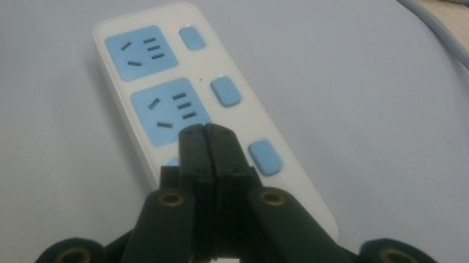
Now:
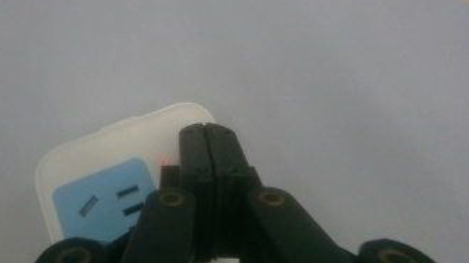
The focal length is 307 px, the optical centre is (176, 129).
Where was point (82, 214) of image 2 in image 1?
[123, 49]
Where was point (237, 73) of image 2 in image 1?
[214, 7]
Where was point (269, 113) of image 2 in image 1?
[237, 29]
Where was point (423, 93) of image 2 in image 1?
[339, 21]
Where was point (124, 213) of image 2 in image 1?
[148, 50]
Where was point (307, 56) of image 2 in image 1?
[260, 0]
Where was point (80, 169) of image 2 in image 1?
[120, 30]
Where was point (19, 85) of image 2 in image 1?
[70, 10]
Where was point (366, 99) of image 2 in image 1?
[301, 23]
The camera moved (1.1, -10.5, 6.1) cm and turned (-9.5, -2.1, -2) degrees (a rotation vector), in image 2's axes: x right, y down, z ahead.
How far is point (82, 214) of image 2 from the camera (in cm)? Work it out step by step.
Match in image 1: (123, 49)
Lens distortion: small
Without the rotation = (123, 49) rotated by (9.5, 2.1, 2) degrees = (136, -9)
Shift in y = -9 - 214 = -223 px
Pixels from centre = -9 - 129 = -138 px
Depth = (focal length · move down - pixels from centre · move ahead) / shift = (307 · (-10.5) - (-138) · 6.1) / (-223) = (-3223.5 - (-841.8)) / (-223) = -2381.7 / (-223) = 10.7 cm
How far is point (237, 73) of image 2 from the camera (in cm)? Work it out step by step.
Match in image 1: (214, 7)
Lens distortion: small
Without the rotation = (214, 7) rotated by (9.5, 2.1, 2) degrees = (235, -56)
Shift in y = -56 - 73 = -129 px
Pixels from centre = -56 - 129 = -185 px
Depth = (focal length · move down - pixels from centre · move ahead) / shift = (307 · (-10.5) - (-185) · 6.1) / (-129) = (-3223.5 - (-1128.5)) / (-129) = -2095 / (-129) = 16.2 cm
